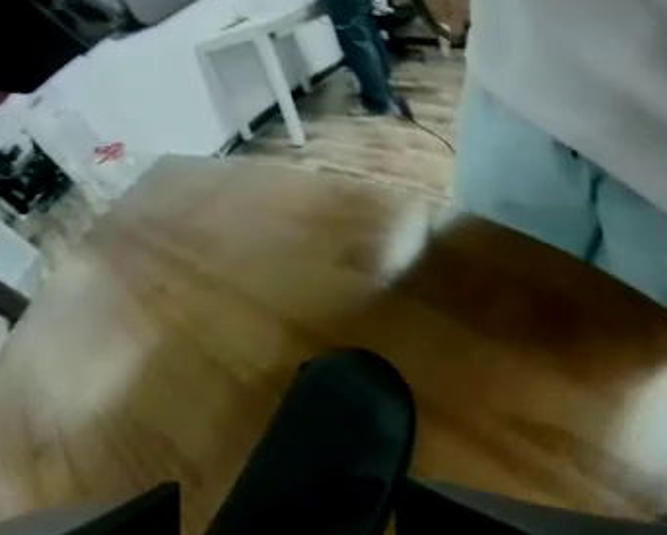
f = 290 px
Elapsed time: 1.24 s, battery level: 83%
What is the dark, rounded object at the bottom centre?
It looks like part of the gripper holding the camera.
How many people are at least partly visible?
Two people
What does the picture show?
A blurry, tilted view of a shiny brown wood-grain surface with a dark gripper part in front, people standing nearby, and white furniture on a light wood floor behind.
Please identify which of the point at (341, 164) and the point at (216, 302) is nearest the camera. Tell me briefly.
The point at (216, 302), I think.
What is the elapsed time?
The elapsed time is 1.24 s.
